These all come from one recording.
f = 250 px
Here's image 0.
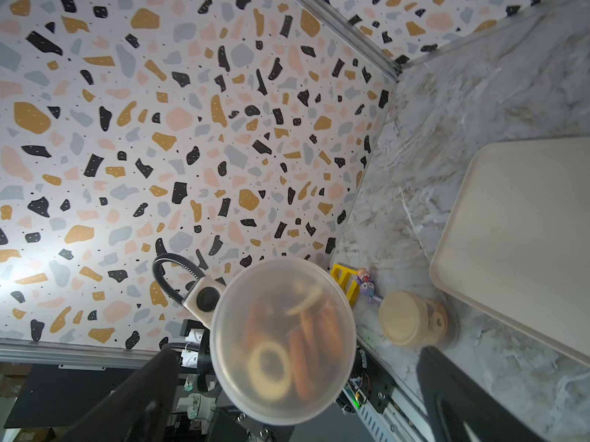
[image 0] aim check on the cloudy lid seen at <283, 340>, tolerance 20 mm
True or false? false
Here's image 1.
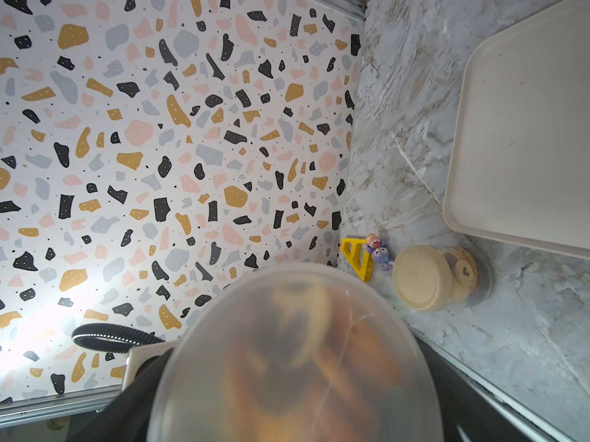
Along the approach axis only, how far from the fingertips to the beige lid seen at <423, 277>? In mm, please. 195 mm from the fingertips.
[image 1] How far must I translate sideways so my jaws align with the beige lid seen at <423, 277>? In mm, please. 160 mm right.
